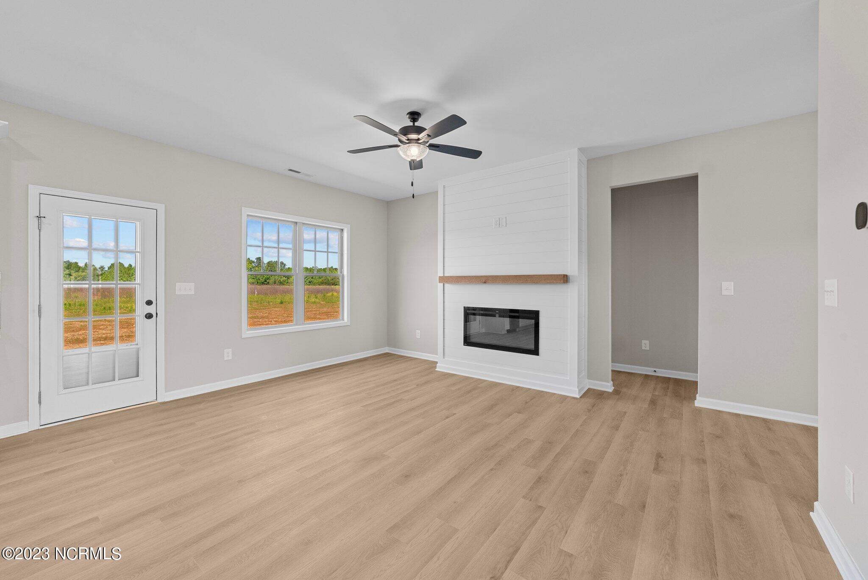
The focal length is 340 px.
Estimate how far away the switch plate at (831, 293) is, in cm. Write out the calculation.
Edge pixels: (830, 279), (830, 306)
True span ≈ 13.2 cm
Apparent span = 306 - 279 = 27 px
Depth = focal length * true span / apparent span = 340 * 13.2 / 27 = 166.2 cm
